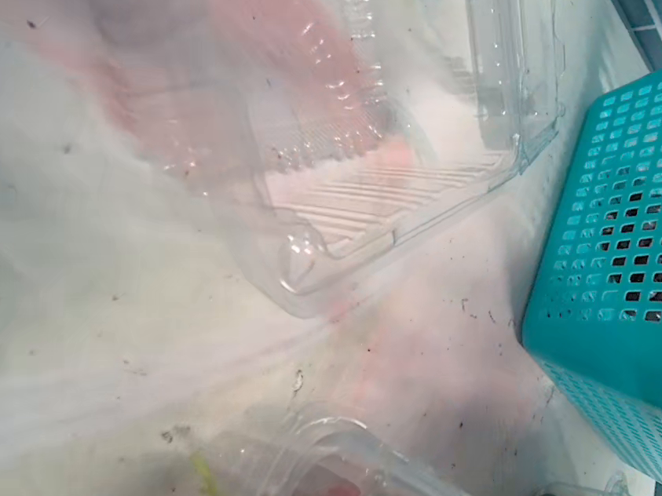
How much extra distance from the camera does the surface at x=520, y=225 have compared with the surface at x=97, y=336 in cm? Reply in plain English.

The additional distance from the camera to the surface at x=520, y=225, beyond the surface at x=97, y=336, is 14.5 cm.

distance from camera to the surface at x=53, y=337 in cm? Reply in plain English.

The z-distance from the camera to the surface at x=53, y=337 is 15.5 cm.

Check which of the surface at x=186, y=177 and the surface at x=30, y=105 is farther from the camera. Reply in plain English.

In terms of distance to the camera, between the surface at x=186, y=177 and the surface at x=30, y=105 the larger belongs to the surface at x=186, y=177.

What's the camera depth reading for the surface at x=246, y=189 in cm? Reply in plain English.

The camera sees the surface at x=246, y=189 at a depth of 18.6 cm.

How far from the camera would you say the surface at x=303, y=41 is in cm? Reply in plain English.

The surface at x=303, y=41 sits 19.6 cm from the camera.

